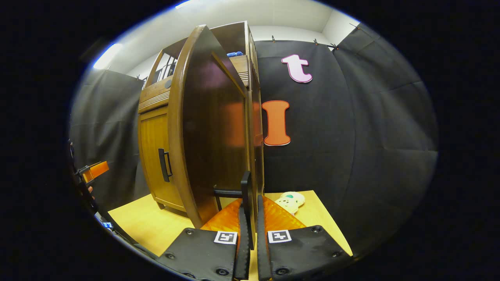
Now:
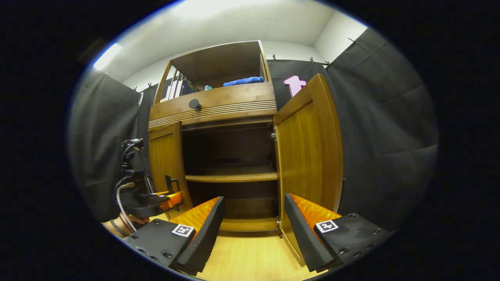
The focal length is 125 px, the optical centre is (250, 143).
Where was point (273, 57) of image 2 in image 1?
[272, 38]
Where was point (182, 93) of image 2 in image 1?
[168, 76]
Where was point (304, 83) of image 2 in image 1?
[303, 62]
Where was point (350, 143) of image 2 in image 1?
[357, 131]
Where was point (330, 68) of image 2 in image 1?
[336, 51]
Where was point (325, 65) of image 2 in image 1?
[331, 48]
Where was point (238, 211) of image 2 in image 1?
hidden
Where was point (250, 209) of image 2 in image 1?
hidden
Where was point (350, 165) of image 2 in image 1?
[355, 158]
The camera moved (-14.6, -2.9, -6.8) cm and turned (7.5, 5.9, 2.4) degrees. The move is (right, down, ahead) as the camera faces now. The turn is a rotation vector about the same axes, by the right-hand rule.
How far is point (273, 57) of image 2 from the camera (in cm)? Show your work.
In image 1: (272, 38)
Lens distortion: too large to triangulate
Depth ≈ 93.0 cm
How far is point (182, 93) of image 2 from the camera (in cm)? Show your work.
In image 1: (168, 76)
Lens distortion: too large to triangulate
Depth ≈ 57.2 cm
